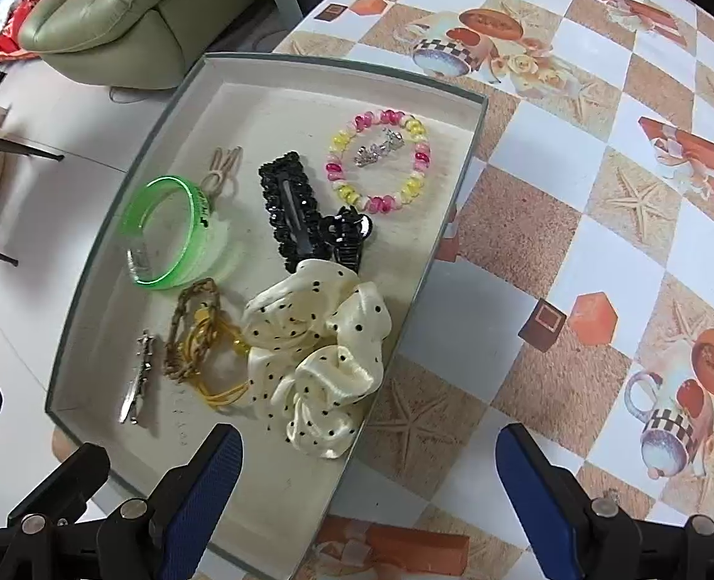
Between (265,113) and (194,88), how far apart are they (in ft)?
0.21

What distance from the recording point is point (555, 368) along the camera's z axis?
18.7cm

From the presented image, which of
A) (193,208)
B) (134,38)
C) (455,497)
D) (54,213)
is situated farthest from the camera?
(54,213)

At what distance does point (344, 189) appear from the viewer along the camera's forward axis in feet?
0.72

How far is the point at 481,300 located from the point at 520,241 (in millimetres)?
43

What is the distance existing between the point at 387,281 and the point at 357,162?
7.7cm

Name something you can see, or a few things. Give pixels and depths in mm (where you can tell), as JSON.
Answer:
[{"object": "silver clip", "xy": [140, 378], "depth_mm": 219}, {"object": "shallow grey tray", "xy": [90, 315], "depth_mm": 229}, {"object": "yellow tie", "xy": [203, 340]}, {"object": "green bangle", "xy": [165, 233]}, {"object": "black hair clip", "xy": [294, 211], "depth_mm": 220}, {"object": "checked tablecloth", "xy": [630, 252], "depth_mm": 192}]

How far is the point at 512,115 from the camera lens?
8.85 inches

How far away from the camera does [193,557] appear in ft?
0.23

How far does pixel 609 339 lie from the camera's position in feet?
0.60

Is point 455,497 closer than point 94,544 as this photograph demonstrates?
No

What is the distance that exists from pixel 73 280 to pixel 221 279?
110.7 centimetres

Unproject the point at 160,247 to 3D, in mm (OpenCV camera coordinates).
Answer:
(-136, -32, 243)

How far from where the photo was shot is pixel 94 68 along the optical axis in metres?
0.82

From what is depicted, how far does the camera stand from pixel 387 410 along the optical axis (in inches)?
7.85

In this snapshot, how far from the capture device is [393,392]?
201 millimetres

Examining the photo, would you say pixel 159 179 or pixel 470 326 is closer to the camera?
pixel 470 326

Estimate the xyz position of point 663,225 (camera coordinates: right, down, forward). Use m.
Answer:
(0.197, -0.048, 0.190)
